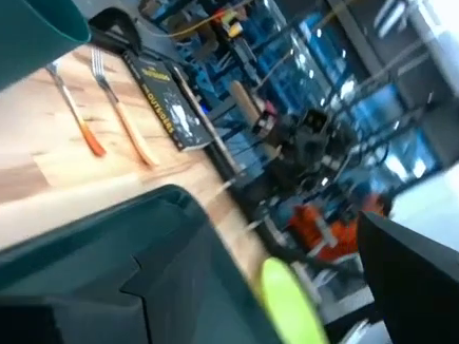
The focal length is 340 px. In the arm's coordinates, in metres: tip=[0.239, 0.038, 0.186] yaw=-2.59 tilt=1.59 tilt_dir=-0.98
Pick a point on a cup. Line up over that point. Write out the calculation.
Cup: at (12, 23)
Spot straight below the gripper: left of the image
Offset right in the image ≈ -0.156 m (measured parallel to the ground, though from here the point appears right of the landing spot)
Offset up in the image ≈ 0.153 m
Image right, in the arm's axes = (cos(yaw), sin(yaw)) = (cos(-2.59), sin(-2.59)) = (-0.852, -0.524)
Image up, in the arm's axes = (-sin(yaw), cos(yaw)) = (0.524, -0.852)
Move = offset right × image right + offset up × image up = -0.156 × (-0.852, -0.524) + 0.153 × (0.524, -0.852) = (0.213, -0.049) m
Target = tip + move = (0.239, 0.038) + (0.213, -0.049) = (0.452, -0.011) m
Length of the move = √(0.213² + (-0.049)²) = 0.219 m
Lined up to begin with (within 0.02 m)? 0.219 ≥ 0.02, so no
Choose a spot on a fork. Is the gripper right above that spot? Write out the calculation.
Fork: at (136, 137)
Spot straight below the gripper: left of the image
Offset right in the image ≈ -0.046 m (measured parallel to the ground, though from here the point appears right of the landing spot)
Offset up in the image ≈ 0.383 m
Image right, in the arm's axes = (cos(yaw), sin(yaw)) = (cos(-2.59), sin(-2.59)) = (-0.852, -0.524)
Image up, in the arm's axes = (-sin(yaw), cos(yaw)) = (0.524, -0.852)
Move = offset right × image right + offset up × image up = -0.046 × (-0.852, -0.524) + 0.383 × (0.524, -0.852) = (0.240, -0.302) m
Target = tip + move = (0.239, 0.038) + (0.240, -0.302) = (0.479, -0.264) m
Length of the move = √(0.240² + (-0.302)²) = 0.386 m
Lined up (within 0.02 m)? 0.386 ≥ 0.02, so no
